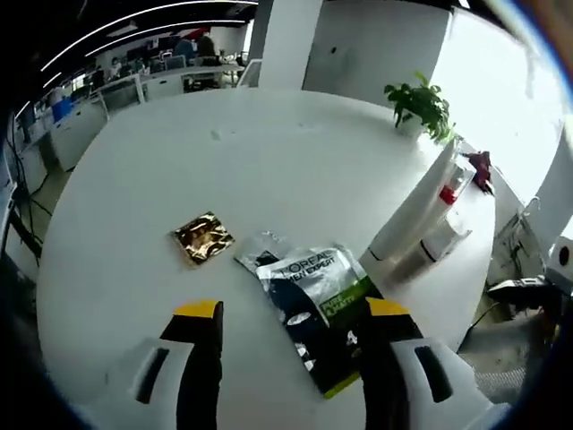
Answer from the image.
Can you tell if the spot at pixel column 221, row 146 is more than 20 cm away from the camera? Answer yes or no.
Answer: Yes.
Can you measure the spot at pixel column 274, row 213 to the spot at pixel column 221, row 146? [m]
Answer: About 0.211 m.
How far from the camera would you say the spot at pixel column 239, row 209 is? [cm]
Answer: About 25.4 cm.
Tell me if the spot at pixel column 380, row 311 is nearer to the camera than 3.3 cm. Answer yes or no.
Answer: No.
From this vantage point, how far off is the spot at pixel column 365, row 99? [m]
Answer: About 2.222 m.
